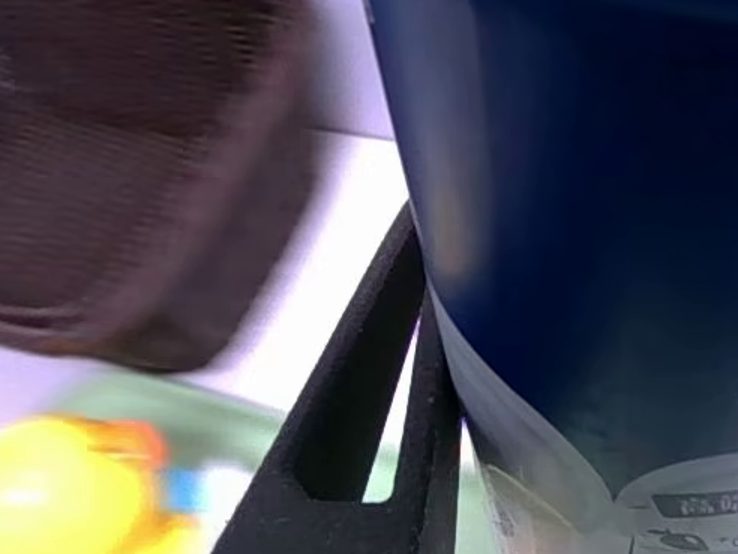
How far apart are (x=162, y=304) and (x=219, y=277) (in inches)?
1.74

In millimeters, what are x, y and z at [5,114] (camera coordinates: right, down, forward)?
(-205, -95, 621)

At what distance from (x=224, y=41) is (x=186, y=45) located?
1.10 inches

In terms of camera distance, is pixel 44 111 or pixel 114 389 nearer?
pixel 114 389

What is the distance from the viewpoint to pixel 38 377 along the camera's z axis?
20.25 inches

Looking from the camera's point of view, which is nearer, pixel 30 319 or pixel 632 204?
pixel 632 204

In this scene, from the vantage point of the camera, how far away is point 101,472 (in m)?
0.33

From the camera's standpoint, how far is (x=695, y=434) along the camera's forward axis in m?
0.08

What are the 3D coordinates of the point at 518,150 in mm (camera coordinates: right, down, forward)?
(10, -8, 61)

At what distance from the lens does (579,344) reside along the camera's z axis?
73 mm

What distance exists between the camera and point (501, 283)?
7.4cm

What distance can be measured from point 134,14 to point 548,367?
480 mm

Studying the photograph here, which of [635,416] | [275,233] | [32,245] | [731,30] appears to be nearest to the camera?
[731,30]

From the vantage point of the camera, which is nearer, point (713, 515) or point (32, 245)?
point (713, 515)

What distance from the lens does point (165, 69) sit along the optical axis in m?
0.54

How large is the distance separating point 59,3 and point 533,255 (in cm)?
52.0

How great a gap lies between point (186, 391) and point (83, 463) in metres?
0.14

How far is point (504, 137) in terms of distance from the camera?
6.1cm

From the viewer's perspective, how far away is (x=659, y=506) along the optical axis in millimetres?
88

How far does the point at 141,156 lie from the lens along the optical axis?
1.888 ft

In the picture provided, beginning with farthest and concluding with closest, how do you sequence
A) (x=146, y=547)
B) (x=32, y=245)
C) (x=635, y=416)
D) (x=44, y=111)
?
(x=44, y=111)
(x=32, y=245)
(x=146, y=547)
(x=635, y=416)

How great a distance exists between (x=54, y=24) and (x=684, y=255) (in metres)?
0.54

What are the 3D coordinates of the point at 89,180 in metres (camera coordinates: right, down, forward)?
(-0.147, -0.053, 0.575)
